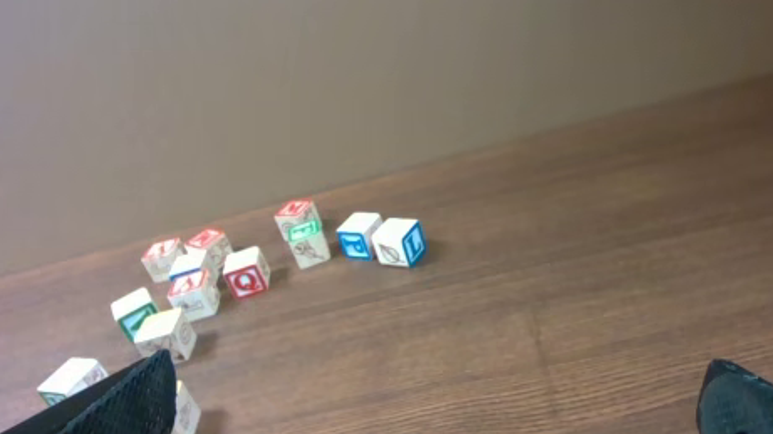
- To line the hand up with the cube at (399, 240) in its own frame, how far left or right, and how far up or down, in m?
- 0.033 m left, then 0.154 m down
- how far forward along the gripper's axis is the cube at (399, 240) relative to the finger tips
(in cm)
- approx. 31.5 cm
